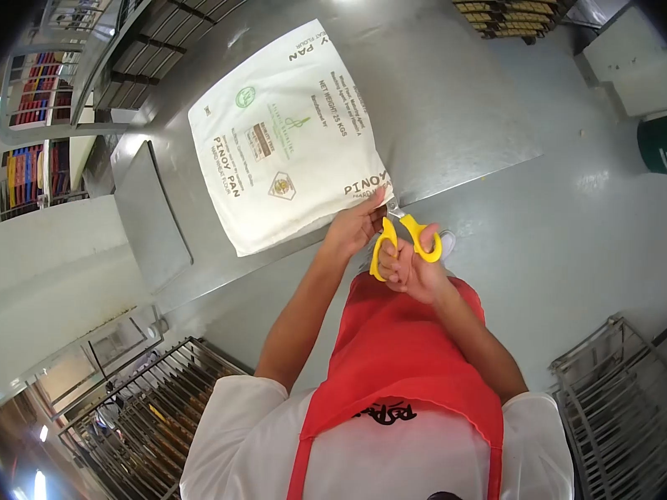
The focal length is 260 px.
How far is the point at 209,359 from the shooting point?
2.360 meters

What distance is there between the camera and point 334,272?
42.3 cm

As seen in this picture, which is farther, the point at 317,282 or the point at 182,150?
the point at 182,150

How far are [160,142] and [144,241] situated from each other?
33.1 centimetres

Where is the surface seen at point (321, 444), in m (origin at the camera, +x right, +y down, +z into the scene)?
(-0.012, 0.176, 0.184)

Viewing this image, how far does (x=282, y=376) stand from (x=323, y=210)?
0.302 metres

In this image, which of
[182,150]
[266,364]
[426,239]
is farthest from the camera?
[182,150]

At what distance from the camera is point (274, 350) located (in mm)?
390

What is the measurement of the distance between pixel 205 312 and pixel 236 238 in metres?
2.050

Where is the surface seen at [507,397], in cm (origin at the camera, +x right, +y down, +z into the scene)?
(26.7, 22.3, 27.7)

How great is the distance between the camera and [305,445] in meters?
0.184

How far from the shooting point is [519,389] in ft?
0.932

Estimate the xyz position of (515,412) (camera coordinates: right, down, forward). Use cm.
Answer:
(24.3, 21.3, 22.4)

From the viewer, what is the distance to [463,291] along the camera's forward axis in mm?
633

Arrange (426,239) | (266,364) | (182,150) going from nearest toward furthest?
(426,239)
(266,364)
(182,150)

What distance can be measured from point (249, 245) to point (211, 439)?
0.422 meters

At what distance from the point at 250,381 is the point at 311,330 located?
13.7cm

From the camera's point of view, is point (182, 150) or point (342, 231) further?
point (182, 150)

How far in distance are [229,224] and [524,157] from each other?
65.8 centimetres

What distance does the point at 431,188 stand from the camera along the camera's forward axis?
0.439 m

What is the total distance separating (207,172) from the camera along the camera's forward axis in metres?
0.571

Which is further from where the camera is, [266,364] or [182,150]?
[182,150]

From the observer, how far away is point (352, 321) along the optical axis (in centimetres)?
59.2
